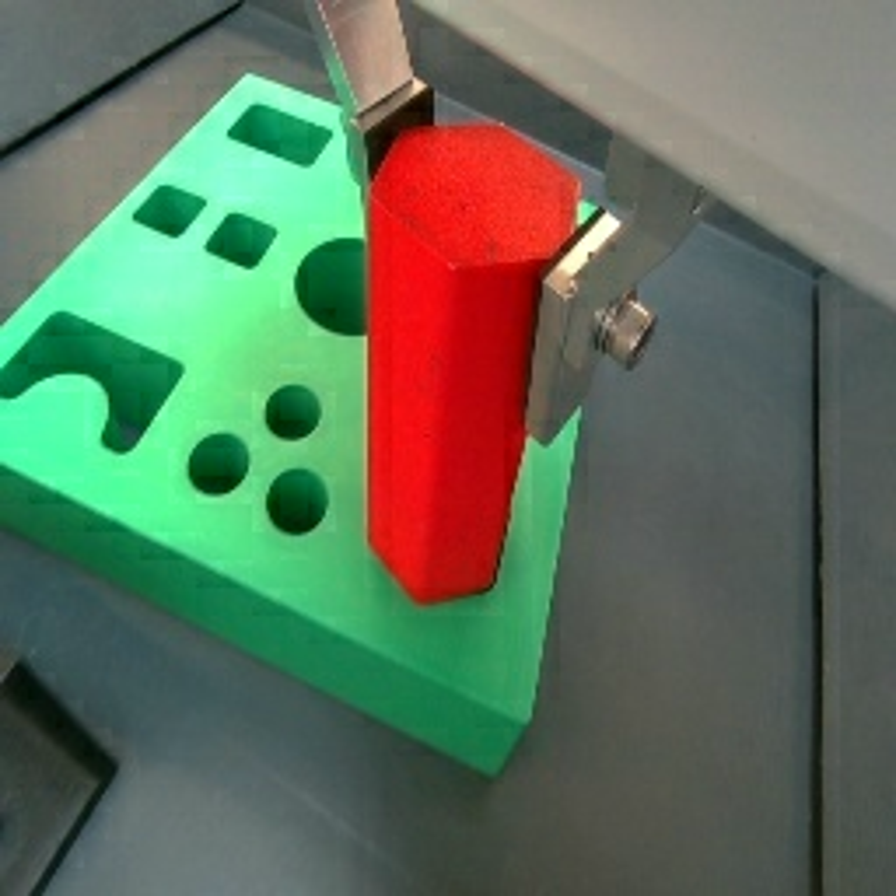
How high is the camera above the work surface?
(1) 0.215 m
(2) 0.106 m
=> 1
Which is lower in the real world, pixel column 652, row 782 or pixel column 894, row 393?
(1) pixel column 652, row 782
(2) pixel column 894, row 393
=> 1
